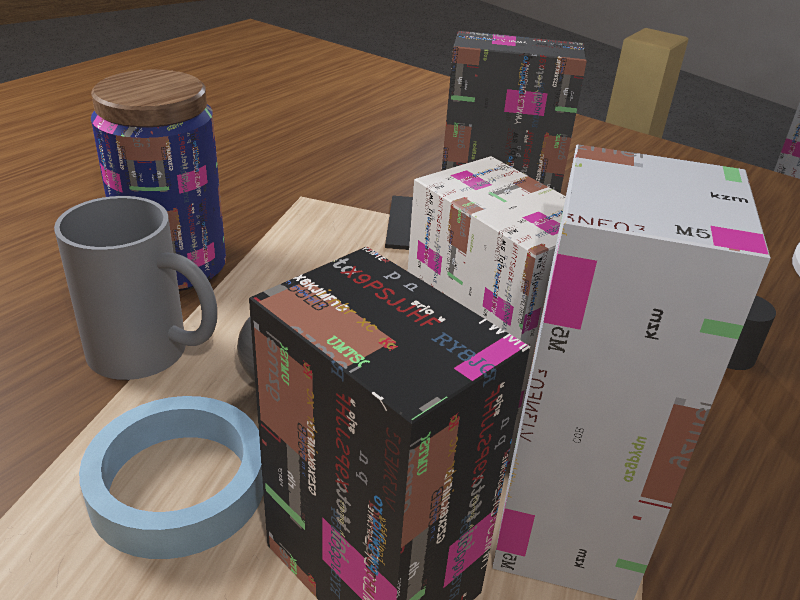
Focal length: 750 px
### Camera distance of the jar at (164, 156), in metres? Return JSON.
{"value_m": 0.518}

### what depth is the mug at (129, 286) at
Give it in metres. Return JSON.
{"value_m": 0.462}

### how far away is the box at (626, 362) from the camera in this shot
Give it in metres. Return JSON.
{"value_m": 0.304}

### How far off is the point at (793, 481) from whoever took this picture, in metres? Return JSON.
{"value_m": 0.462}

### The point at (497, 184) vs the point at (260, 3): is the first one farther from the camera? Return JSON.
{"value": false}

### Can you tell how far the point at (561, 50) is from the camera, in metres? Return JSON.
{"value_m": 0.515}

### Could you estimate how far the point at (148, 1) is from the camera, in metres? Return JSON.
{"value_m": 3.665}

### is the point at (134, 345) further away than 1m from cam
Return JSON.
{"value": false}

